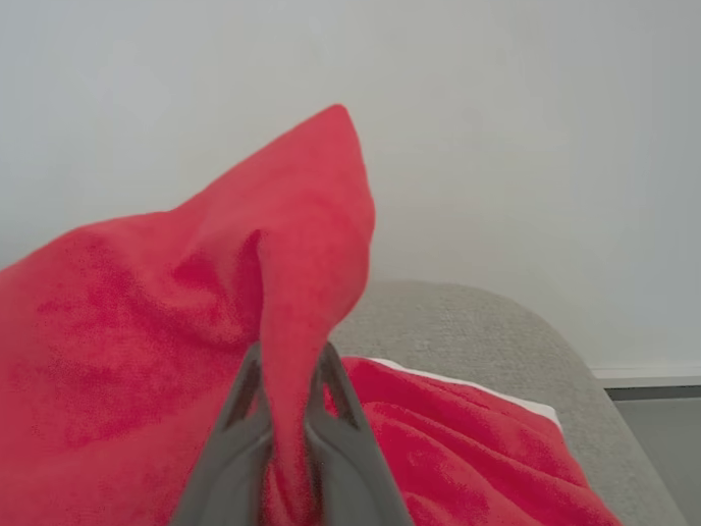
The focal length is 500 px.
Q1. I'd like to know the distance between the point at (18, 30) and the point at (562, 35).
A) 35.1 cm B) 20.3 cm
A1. A)

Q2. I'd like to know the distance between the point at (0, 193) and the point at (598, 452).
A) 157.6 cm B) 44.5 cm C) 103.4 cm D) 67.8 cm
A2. B)

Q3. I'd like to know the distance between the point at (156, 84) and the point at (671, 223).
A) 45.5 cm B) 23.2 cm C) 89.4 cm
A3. A)

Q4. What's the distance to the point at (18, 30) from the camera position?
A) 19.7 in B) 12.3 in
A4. B)

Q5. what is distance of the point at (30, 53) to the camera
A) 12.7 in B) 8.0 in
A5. A)

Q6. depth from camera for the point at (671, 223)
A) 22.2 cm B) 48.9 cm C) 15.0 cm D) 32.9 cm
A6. B)

